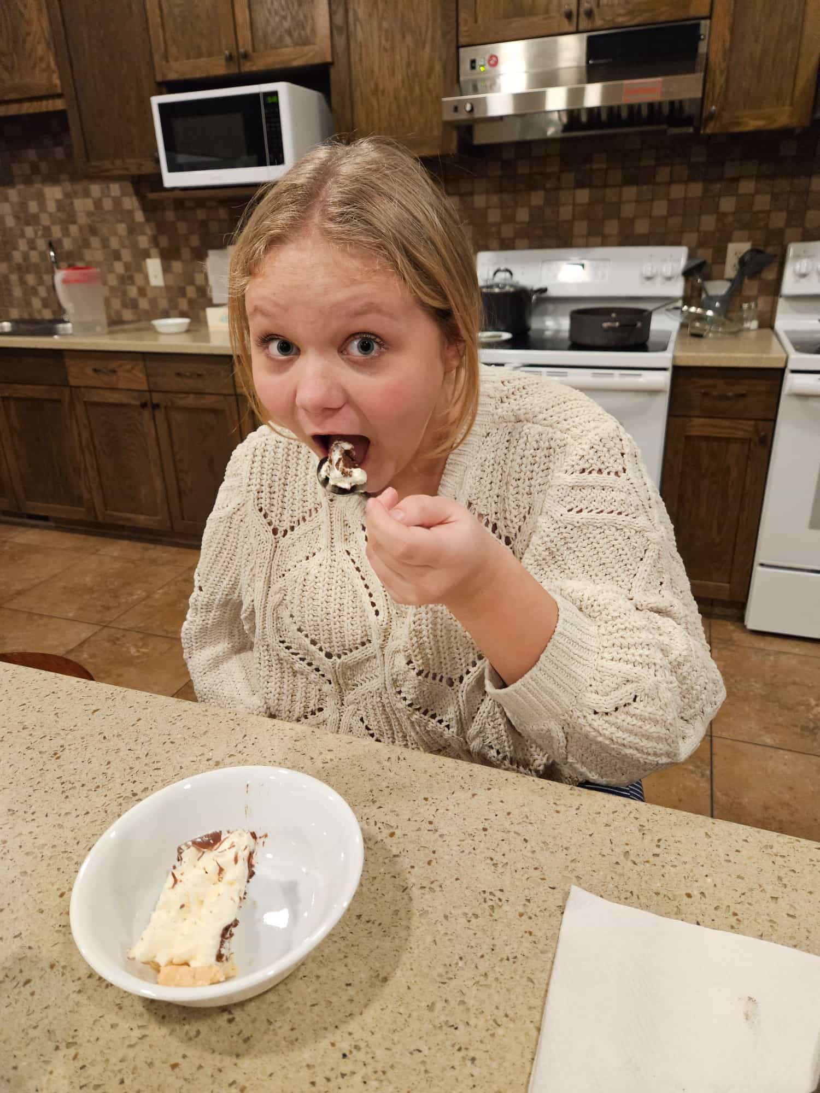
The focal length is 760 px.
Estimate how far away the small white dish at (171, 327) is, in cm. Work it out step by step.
Edges: (151, 323), (191, 322)
Real span ~ 16.6 cm
Span in pixels = sqrt((191 - 151)**2 + (323 - 322)**2) = 40 px
Depth = focal length * real span / span in pixels = 760 * 16.6 / 40 = 315.4 cm
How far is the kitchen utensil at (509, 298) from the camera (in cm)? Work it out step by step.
Edges: (512, 270), (484, 331)
Real span ~ 23.2 cm
Span in pixels = sqrt((512 - 484)**2 + (331 - 270)**2) = 67 px
Depth = focal length * real span / span in pixels = 760 * 23.2 / 67 = 263.2 cm
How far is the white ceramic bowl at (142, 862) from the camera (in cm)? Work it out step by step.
Edges: (73, 886), (358, 886)
Real span ~ 21.3 cm
Span in pixels = 358 - 73 = 285 px
Depth = focal length * real span / span in pixels = 760 * 21.3 / 285 = 56.8 cm
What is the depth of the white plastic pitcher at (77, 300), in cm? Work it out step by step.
Edges: (80, 266), (81, 334)
Real span ~ 29.5 cm
Span in pixels = sqrt((81 - 80)**2 + (334 - 266)**2) = 68 px
Depth = focal length * real span / span in pixels = 760 * 29.5 / 68 = 329.7 cm
